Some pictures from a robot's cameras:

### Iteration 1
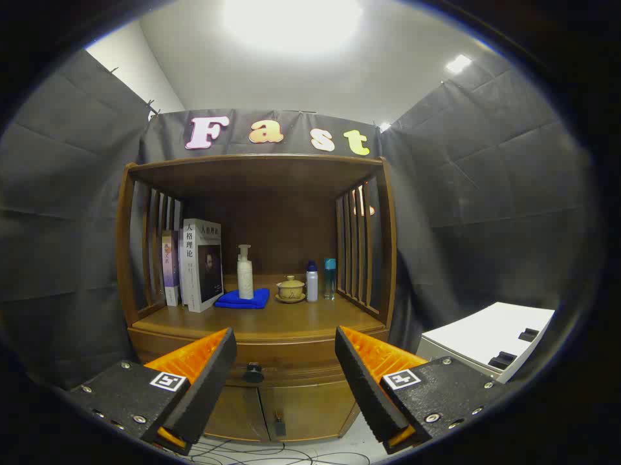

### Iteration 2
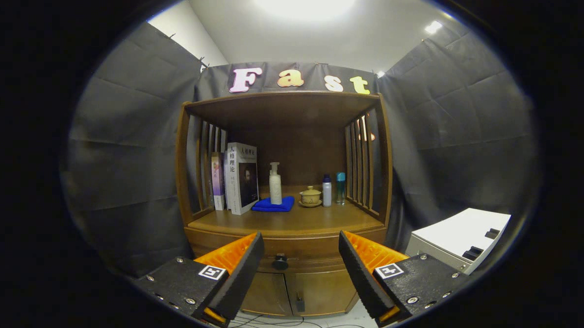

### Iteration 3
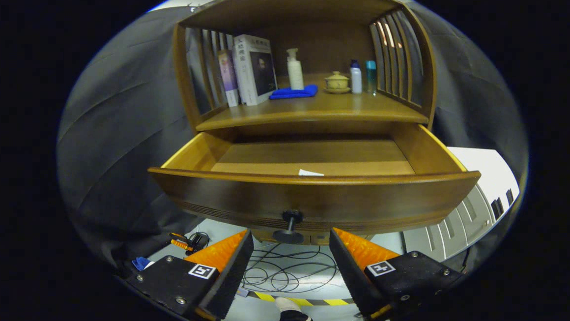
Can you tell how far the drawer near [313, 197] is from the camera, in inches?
6.4 in
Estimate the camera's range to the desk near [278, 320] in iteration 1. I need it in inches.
16.8 in
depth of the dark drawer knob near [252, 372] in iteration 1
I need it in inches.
10.0 in
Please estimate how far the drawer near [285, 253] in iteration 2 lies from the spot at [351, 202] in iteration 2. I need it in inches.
14.5 in
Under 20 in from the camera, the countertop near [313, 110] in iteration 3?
yes
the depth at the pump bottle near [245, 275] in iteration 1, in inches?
22.3 in
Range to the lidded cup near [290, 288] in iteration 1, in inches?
22.2 in
